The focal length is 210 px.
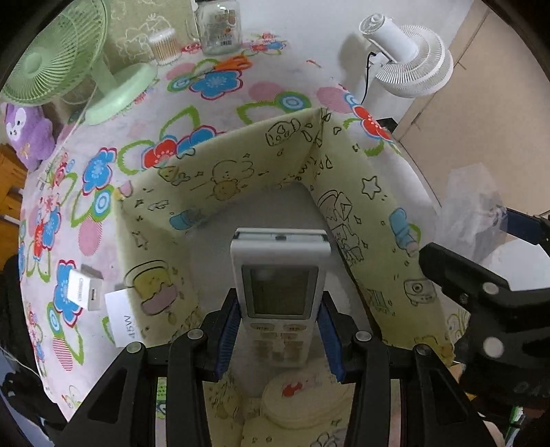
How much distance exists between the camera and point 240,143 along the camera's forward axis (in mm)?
116

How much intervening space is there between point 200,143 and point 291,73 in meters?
0.265

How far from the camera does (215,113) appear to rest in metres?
0.233

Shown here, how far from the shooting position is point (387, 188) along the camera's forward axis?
0.348ft

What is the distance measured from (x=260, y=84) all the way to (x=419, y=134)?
3.778 ft

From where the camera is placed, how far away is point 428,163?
3.181ft

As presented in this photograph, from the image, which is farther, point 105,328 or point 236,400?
point 105,328

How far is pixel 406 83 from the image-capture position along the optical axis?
0.370 m

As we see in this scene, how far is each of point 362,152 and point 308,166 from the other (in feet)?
0.201

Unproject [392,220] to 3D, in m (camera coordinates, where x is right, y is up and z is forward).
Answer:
(0.064, 0.011, 0.105)

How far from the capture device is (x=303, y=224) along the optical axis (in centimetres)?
19.2

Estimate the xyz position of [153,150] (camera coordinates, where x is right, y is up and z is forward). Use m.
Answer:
(-0.159, 0.114, 0.219)

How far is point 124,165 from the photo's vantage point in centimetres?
21.4

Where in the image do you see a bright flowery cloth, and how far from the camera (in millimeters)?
(213,82), 250 millimeters

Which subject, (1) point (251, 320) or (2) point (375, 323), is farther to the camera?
(2) point (375, 323)

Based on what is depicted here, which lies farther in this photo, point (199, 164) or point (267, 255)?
point (199, 164)

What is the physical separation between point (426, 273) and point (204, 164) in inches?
5.47

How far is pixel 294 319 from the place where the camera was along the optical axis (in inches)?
4.29
